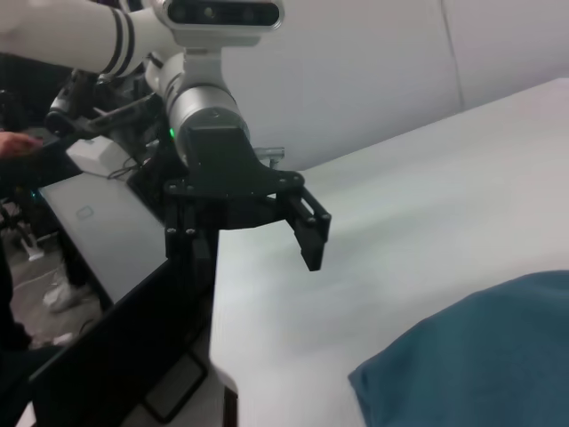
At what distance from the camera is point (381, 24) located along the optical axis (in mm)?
788

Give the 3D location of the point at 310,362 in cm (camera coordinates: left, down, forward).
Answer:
(-1.5, 10.2, 37.6)

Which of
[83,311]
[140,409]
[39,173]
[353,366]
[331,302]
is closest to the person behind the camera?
[353,366]

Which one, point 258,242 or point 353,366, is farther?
point 258,242

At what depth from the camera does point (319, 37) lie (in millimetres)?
786

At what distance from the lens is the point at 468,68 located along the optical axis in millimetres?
825

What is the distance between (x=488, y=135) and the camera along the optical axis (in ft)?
2.22

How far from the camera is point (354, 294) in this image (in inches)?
17.48

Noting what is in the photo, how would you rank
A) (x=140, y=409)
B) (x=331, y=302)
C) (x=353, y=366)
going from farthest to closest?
(x=140, y=409), (x=331, y=302), (x=353, y=366)

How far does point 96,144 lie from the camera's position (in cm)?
196.1

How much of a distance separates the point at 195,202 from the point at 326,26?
1.736 ft

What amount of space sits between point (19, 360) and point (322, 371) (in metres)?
0.93

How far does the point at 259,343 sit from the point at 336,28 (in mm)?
528

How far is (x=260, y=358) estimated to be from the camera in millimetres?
399

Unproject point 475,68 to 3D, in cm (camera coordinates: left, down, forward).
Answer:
(-28.2, -22.4, 82.6)

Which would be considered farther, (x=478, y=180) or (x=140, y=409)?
(x=140, y=409)

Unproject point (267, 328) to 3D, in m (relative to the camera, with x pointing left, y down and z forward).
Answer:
(0.018, 0.091, 0.436)

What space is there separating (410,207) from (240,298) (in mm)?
203

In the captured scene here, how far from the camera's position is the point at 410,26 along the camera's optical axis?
2.602 ft

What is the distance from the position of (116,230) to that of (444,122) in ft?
5.03

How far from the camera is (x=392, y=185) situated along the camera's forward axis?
0.64 metres

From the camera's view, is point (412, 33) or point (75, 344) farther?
point (412, 33)

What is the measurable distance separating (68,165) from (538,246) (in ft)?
6.00
